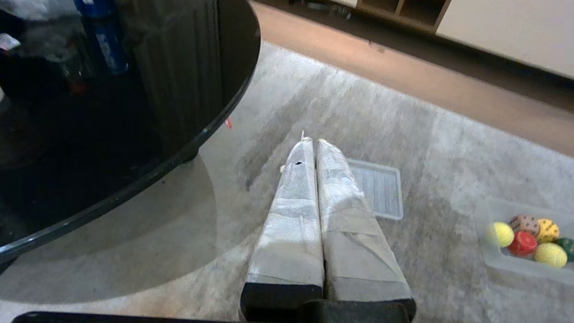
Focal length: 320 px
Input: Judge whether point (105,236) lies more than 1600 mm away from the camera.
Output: no
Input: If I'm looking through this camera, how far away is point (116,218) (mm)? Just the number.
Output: 782
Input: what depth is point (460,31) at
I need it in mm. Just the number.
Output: 1355
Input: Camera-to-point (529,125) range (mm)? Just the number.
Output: 1234
